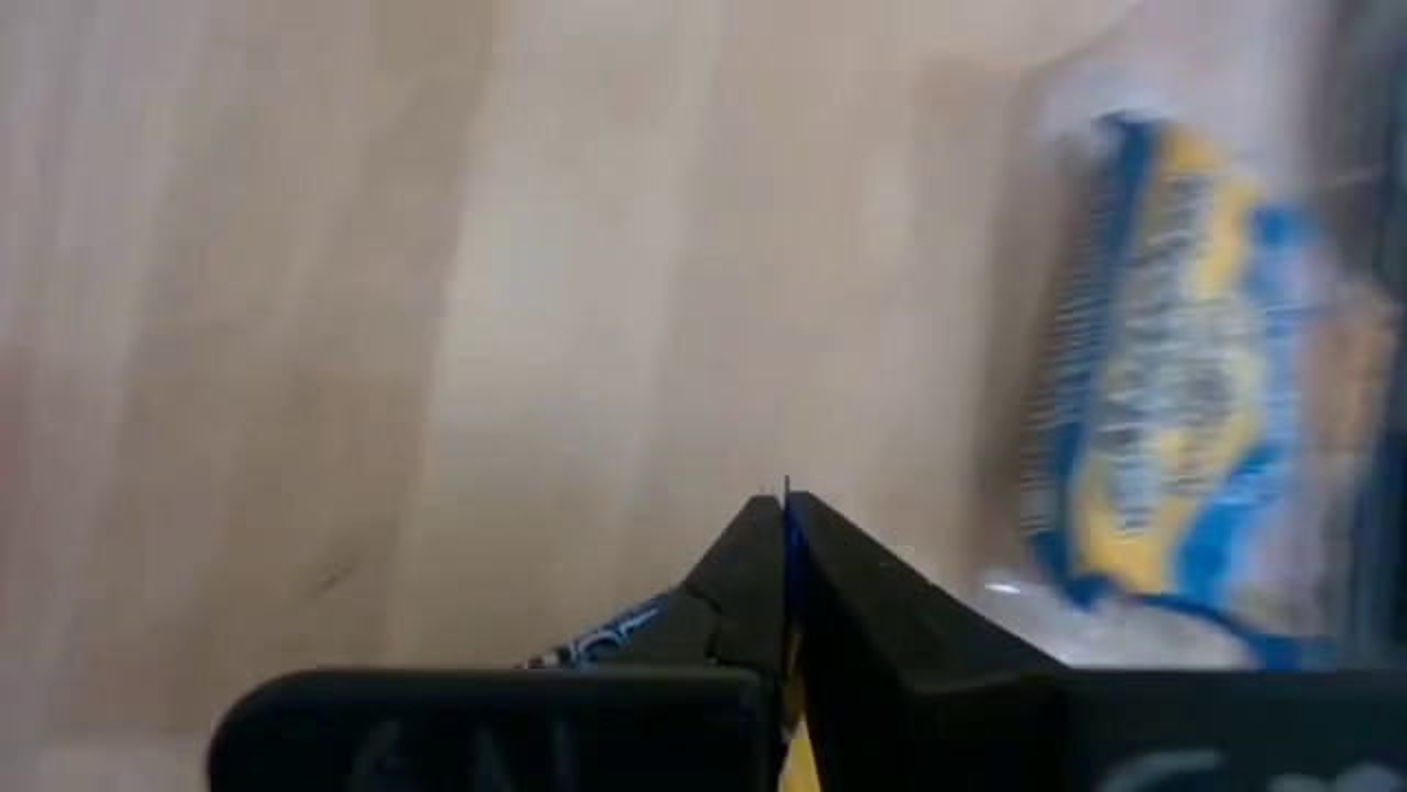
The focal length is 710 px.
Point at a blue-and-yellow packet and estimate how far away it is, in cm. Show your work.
Pixel: (1166, 416)
Endpoints: (1159, 603), (1169, 124)
Size in the image = sqrt((1169 - 1159)^2 + (603 - 124)^2) = 479 px
True size: about 12.8 cm
Distance = focal length * true size / size in the image = 710 * 12.8 / 479 = 19.0 cm
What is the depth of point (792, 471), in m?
0.171
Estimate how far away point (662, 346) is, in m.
0.157
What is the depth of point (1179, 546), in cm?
17.7
